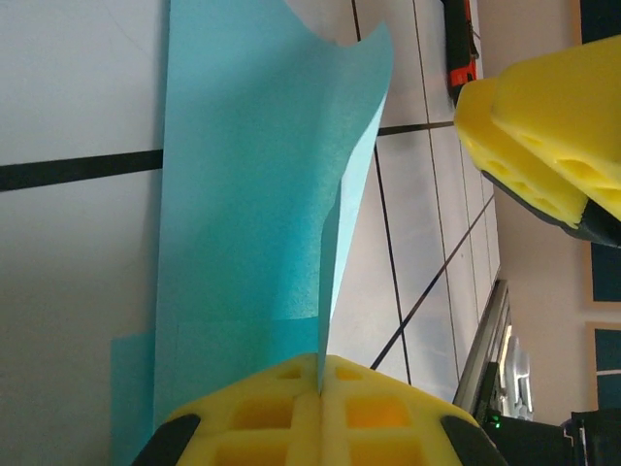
<question>Which is the far one, the point at (x=394, y=196) or the point at (x=363, y=301)?</question>
<answer>The point at (x=394, y=196).</answer>
<question>in the picture how much farther away the point at (x=345, y=321) is than the point at (x=561, y=126)
Roughly is fine.</question>
<answer>About 56mm.</answer>
<question>I want to know how far the point at (x=375, y=199) is from the camera. Roughly is fine.</question>
<answer>About 181mm.</answer>
<question>Which object, the point at (x=130, y=323) or the point at (x=491, y=439), has more distance to the camera?</question>
<answer>The point at (x=491, y=439).</answer>
